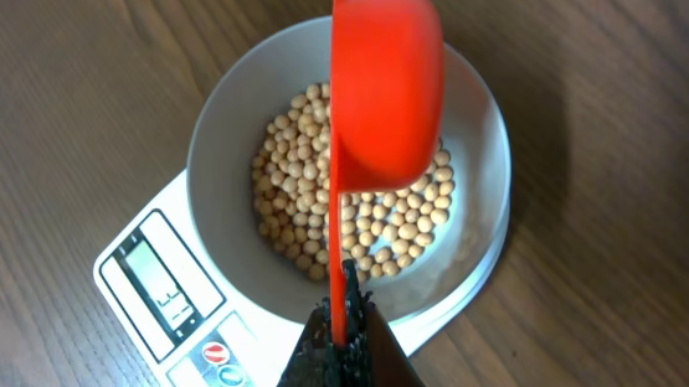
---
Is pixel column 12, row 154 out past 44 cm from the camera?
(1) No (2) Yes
(1) No
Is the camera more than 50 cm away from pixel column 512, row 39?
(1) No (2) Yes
(1) No
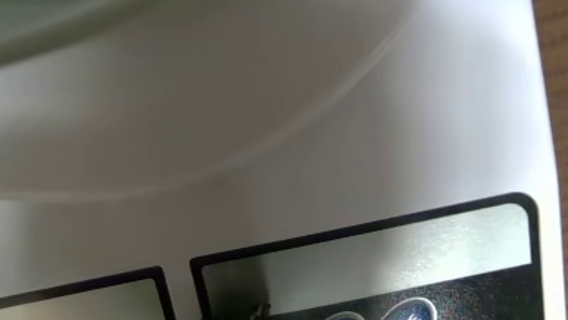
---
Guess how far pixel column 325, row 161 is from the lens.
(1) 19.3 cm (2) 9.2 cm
(2) 9.2 cm
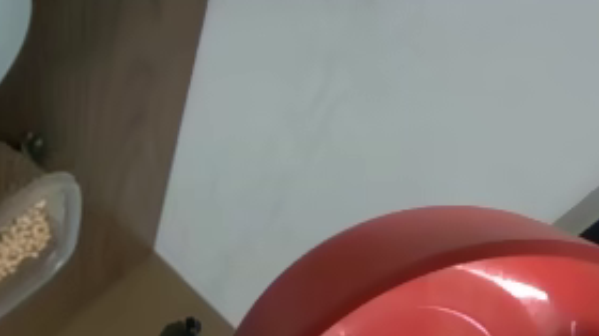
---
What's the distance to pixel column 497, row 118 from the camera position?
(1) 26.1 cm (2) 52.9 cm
(2) 52.9 cm
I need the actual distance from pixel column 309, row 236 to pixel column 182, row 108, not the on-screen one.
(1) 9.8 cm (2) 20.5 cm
(2) 20.5 cm
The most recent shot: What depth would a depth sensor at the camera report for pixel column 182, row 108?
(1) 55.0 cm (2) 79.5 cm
(2) 79.5 cm
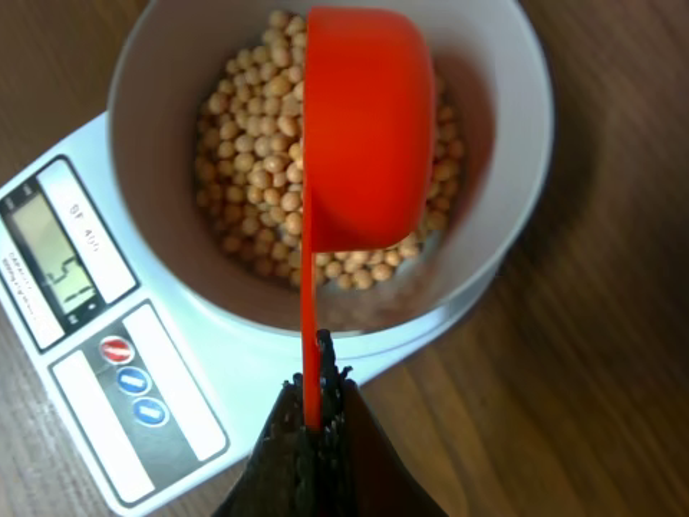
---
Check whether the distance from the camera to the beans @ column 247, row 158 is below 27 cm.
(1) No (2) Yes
(2) Yes
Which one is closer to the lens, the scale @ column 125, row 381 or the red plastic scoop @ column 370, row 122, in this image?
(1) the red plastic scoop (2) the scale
(1) the red plastic scoop
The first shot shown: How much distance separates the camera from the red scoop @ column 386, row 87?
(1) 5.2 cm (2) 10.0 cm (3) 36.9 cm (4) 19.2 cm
(2) 10.0 cm
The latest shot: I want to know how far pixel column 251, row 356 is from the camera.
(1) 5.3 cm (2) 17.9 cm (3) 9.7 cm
(2) 17.9 cm
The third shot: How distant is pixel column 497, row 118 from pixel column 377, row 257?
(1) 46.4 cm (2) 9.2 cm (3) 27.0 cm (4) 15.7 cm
(1) 46.4 cm
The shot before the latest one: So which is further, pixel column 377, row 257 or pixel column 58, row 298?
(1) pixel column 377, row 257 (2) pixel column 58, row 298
(2) pixel column 58, row 298
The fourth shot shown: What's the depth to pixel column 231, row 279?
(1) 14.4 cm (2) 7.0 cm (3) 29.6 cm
(1) 14.4 cm
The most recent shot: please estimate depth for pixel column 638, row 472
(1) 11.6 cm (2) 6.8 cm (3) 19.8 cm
(3) 19.8 cm
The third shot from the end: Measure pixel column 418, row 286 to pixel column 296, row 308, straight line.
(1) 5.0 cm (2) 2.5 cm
(2) 2.5 cm
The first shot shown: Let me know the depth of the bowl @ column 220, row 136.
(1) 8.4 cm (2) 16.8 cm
(2) 16.8 cm
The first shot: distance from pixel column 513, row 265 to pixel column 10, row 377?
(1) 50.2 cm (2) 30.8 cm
(2) 30.8 cm
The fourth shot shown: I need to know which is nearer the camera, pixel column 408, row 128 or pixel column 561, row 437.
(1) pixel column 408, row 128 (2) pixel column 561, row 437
(1) pixel column 408, row 128
